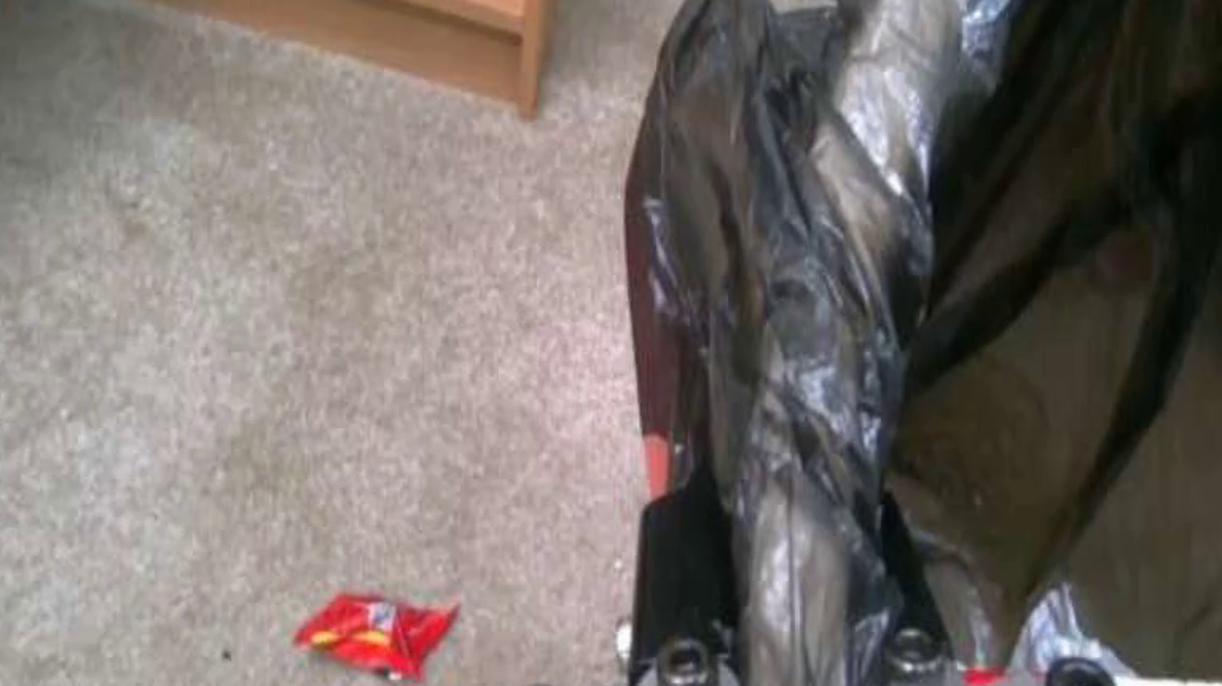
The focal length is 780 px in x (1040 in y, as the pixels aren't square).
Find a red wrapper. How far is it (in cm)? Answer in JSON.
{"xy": [378, 632], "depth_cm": 43.0}
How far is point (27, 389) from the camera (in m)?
0.46
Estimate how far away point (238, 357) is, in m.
0.50
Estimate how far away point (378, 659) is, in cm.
42.5
